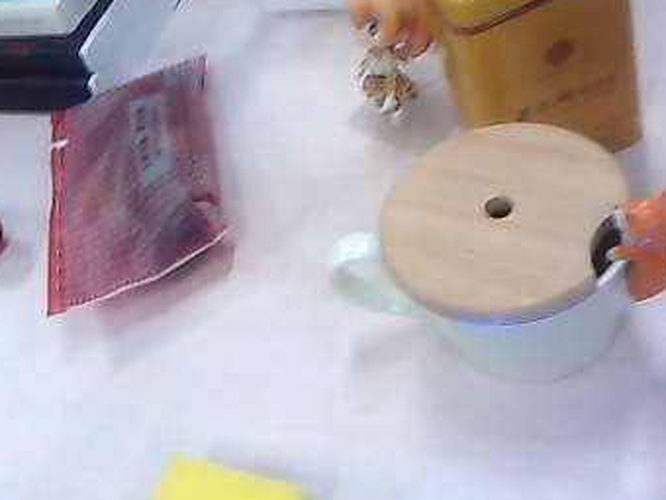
Prompt: Give me the depth of point (561, 461).
A) 39.0 centimetres B) 79.9 centimetres
Response: A) 39.0 centimetres

Prompt: Give me the depth of point (588, 181).
A) 37.1 centimetres B) 17.5 centimetres C) 8.3 centimetres
Response: A) 37.1 centimetres

Prompt: Give me the depth of point (578, 114).
A) 45.2 centimetres B) 23.4 centimetres
Response: A) 45.2 centimetres

Prompt: Give me the depth of point (112, 373).
A) 49.1 centimetres B) 11.8 centimetres C) 24.1 centimetres
Response: A) 49.1 centimetres

Prompt: Give me the depth of point (106, 455).
A) 45.9 centimetres B) 465.6 centimetres C) 215.1 centimetres D) 99.4 centimetres
Response: A) 45.9 centimetres

Prompt: Give me the depth of point (112, 232).
A) 51.7 centimetres B) 25.6 centimetres C) 12.7 centimetres
Response: A) 51.7 centimetres

Prompt: What is the distance between point (561, 461) and point (112, 232), measured point to point?
A) 17.0 centimetres B) 45.2 centimetres C) 73.8 centimetres D) 27.7 centimetres
Response: D) 27.7 centimetres

Prompt: 20 centimetres — is point (89, 477) closer than that to the camera?
A) No B) Yes
Response: A) No

